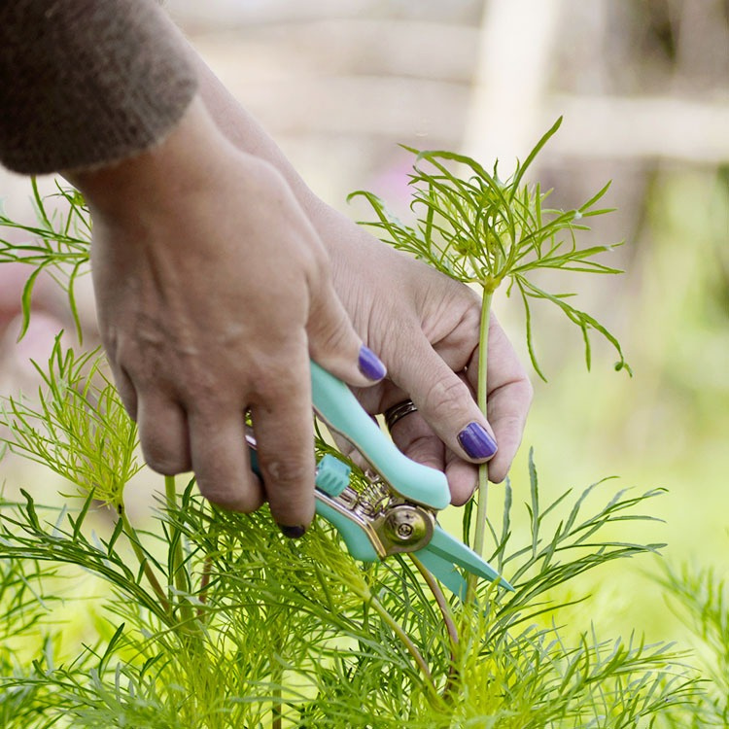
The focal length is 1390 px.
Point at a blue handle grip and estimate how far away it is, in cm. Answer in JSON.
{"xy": [375, 441], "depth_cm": 52.5}
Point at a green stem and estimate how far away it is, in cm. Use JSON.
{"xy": [481, 403], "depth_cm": 57.0}
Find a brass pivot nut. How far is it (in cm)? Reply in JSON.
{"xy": [405, 525], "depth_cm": 52.8}
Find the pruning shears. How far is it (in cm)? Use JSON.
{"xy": [384, 494], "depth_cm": 53.8}
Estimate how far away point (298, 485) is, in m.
0.51
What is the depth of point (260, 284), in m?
0.47
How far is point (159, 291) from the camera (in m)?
0.48
